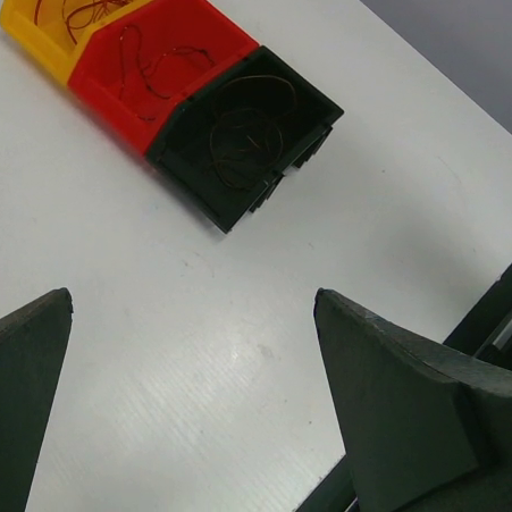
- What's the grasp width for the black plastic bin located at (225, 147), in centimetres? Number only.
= 11.8
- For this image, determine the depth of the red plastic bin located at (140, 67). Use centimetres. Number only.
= 53.1
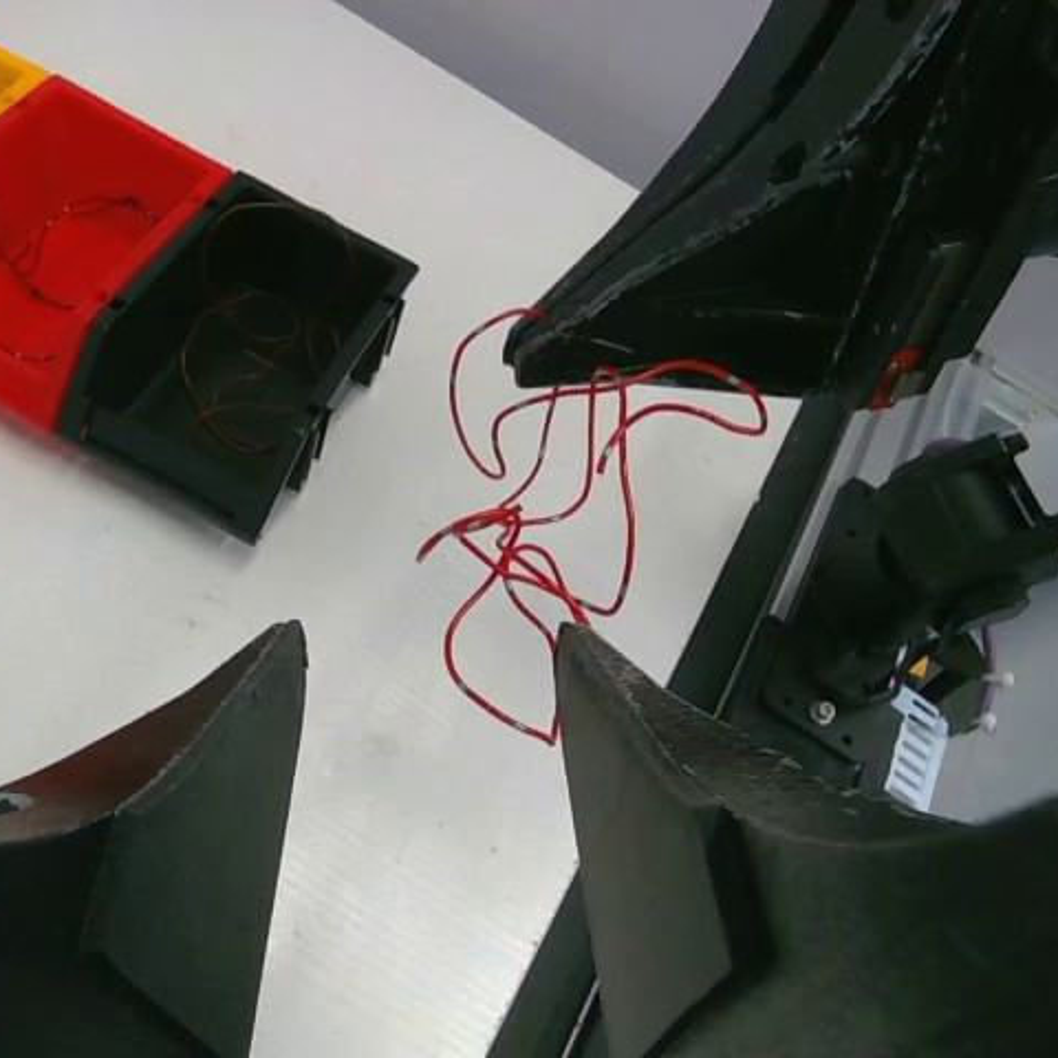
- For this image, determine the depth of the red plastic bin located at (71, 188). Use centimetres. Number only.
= 52.2
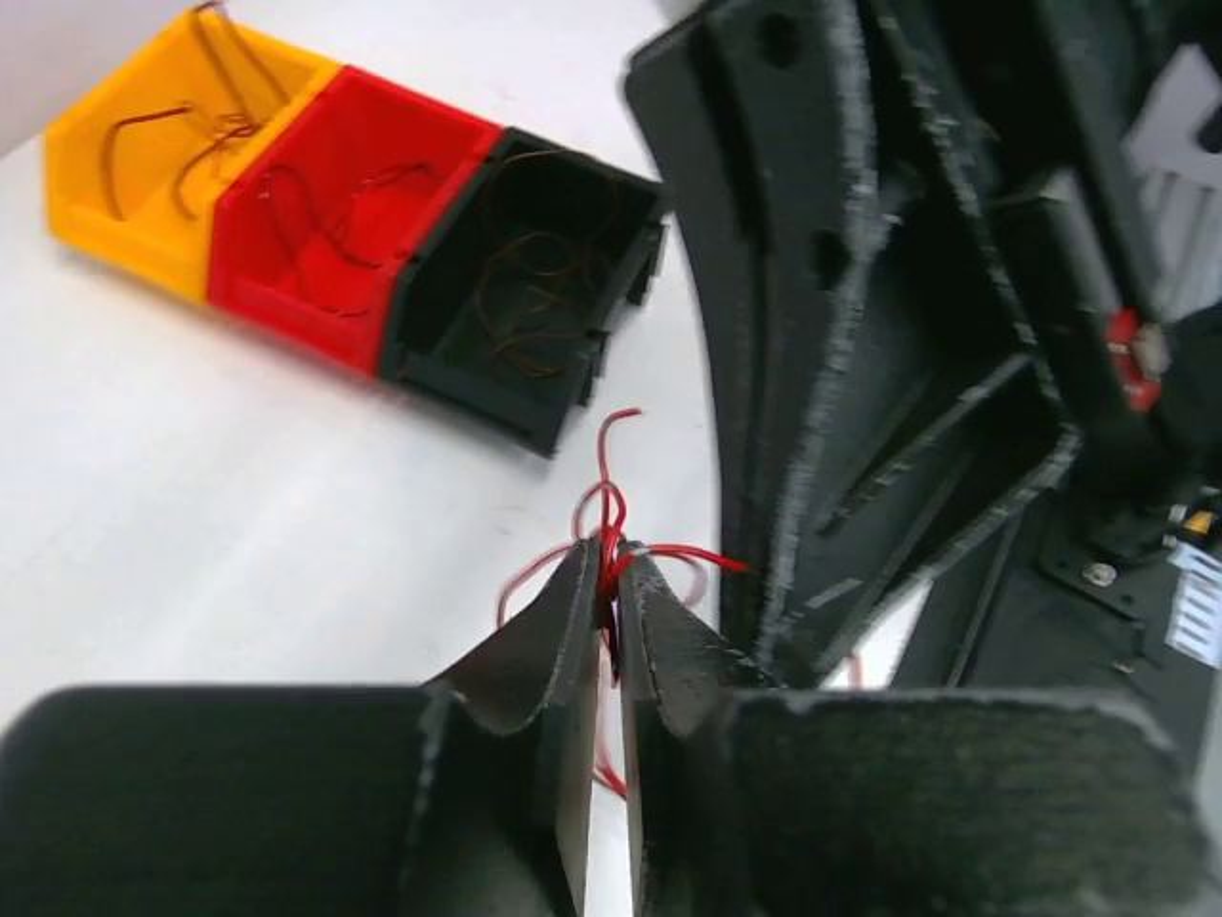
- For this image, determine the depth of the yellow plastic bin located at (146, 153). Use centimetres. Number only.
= 50.0
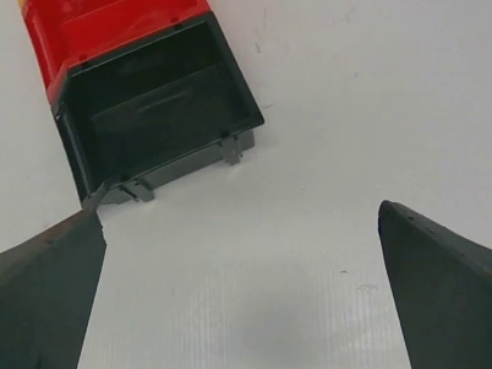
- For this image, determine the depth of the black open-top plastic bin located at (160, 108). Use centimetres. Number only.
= 48.0
